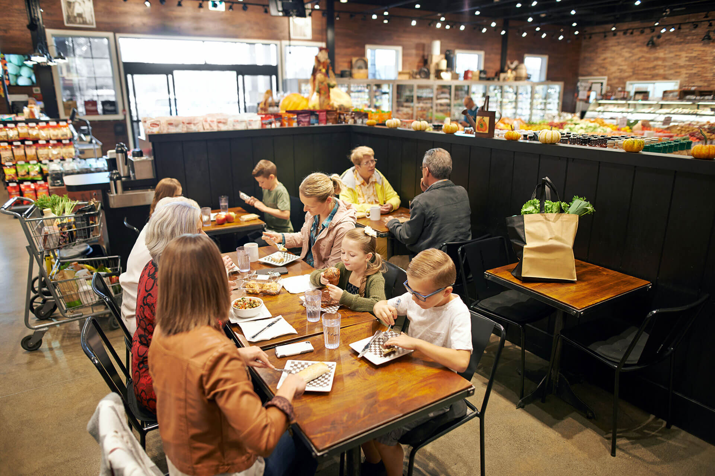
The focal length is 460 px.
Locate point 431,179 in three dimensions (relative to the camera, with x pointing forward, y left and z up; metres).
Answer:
(3.68, -0.59, 0.47)

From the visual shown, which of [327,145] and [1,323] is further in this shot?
[327,145]

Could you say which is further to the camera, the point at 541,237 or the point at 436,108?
the point at 436,108

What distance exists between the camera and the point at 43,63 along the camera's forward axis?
861cm

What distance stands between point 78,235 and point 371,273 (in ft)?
9.22

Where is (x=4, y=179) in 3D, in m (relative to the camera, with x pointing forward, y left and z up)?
(9.18, 7.04, 1.18)

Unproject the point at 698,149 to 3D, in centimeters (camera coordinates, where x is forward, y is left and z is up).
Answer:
(256, -190, 49)

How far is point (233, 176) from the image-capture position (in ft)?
17.3

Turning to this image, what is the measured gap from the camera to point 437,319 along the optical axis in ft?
6.77

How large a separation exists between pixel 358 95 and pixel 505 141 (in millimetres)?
8059

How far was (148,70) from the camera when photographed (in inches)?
390

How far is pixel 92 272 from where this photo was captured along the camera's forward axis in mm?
3984

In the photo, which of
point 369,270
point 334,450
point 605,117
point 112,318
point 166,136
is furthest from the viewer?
point 605,117

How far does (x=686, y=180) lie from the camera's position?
2.64 metres

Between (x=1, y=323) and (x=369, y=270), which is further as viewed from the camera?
(x=1, y=323)

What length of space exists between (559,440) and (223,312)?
219 centimetres

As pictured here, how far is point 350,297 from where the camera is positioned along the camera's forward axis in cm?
234

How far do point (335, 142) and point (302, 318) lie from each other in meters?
3.93

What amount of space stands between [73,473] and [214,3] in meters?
7.65

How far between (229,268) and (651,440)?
8.87ft

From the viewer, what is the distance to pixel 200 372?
4.31 feet

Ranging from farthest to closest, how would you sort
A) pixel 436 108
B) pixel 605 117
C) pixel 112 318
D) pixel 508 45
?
1. pixel 508 45
2. pixel 436 108
3. pixel 605 117
4. pixel 112 318

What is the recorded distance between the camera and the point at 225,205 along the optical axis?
14.3 feet
